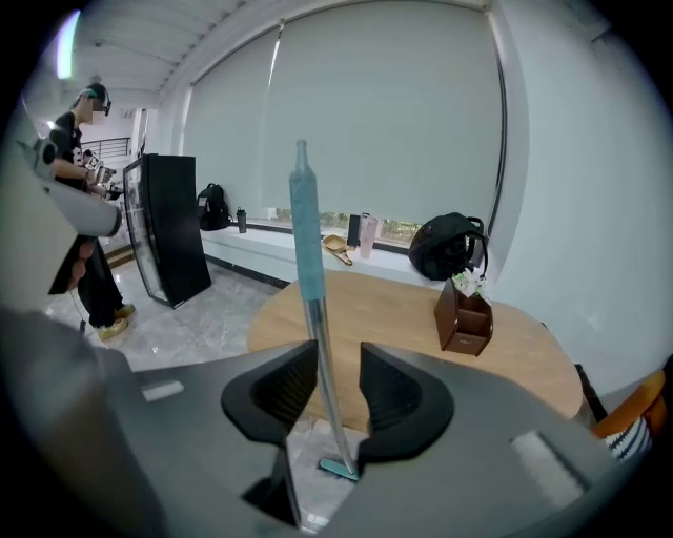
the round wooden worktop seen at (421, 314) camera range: 41.9 cm
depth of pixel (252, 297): 111.6 cm
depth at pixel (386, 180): 88.8 cm
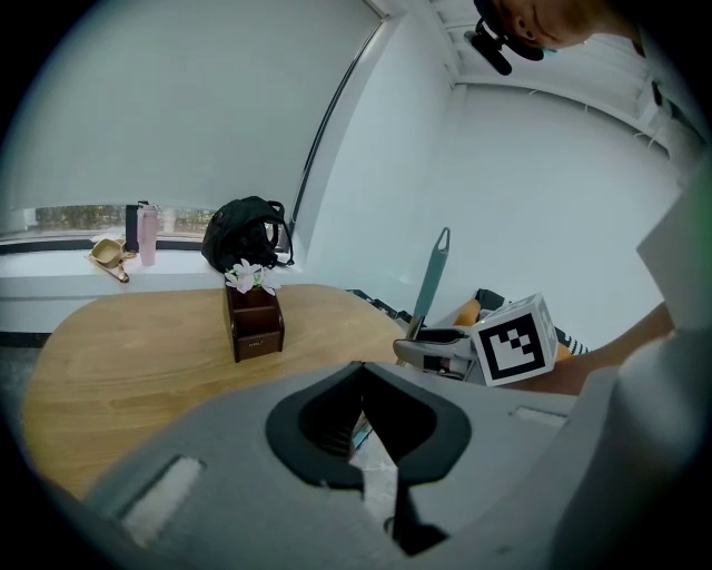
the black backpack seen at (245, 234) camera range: 61.3 cm
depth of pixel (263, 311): 30.8 cm
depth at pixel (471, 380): 14.7 cm
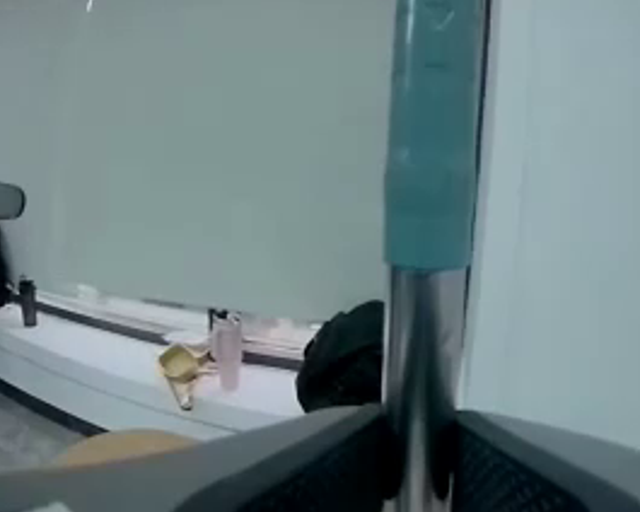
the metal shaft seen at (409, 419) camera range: 9.2 cm
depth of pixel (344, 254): 122.8 cm
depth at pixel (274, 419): 113.9 cm
